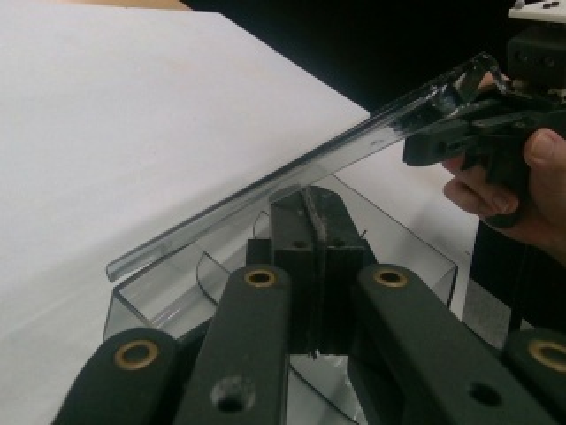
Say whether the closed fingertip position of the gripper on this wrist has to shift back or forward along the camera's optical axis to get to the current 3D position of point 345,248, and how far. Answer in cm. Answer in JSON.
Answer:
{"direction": "back", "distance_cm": 3.1}

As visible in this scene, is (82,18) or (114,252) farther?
(82,18)

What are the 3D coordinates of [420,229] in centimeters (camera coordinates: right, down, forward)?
(12.8, 1.6, 36.9)

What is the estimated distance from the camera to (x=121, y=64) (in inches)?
14.03

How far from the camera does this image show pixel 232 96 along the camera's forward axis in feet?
1.353

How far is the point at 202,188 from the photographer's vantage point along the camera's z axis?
272 millimetres

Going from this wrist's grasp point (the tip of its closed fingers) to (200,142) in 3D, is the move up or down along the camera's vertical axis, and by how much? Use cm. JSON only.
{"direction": "up", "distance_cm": 6.0}

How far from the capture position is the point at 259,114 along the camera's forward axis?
1.337 ft

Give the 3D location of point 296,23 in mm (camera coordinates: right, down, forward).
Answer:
(27, -391, 798)

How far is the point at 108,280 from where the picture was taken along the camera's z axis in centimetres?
18.4

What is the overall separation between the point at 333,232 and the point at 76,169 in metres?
0.205

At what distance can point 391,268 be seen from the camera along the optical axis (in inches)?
3.09

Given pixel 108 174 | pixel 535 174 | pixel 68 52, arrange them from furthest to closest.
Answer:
pixel 68 52 → pixel 535 174 → pixel 108 174

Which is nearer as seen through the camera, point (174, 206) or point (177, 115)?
point (174, 206)

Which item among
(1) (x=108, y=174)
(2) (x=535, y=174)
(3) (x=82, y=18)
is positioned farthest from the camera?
(3) (x=82, y=18)

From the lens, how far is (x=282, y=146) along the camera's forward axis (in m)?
0.376

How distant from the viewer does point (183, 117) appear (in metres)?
0.334

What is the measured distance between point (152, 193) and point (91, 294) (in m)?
0.087

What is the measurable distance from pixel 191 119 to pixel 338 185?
0.477 feet

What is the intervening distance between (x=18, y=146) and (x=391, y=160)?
0.384m

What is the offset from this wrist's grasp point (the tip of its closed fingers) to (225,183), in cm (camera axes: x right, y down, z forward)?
(-4.8, -2.4, 17.8)

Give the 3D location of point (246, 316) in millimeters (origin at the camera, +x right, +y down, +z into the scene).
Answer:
(-6, 17, 64)

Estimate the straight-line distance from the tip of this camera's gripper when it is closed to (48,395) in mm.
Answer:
118

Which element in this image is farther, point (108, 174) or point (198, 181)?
point (198, 181)

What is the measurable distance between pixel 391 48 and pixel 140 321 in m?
0.755

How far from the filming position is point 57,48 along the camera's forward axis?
32.7cm

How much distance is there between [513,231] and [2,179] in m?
0.370
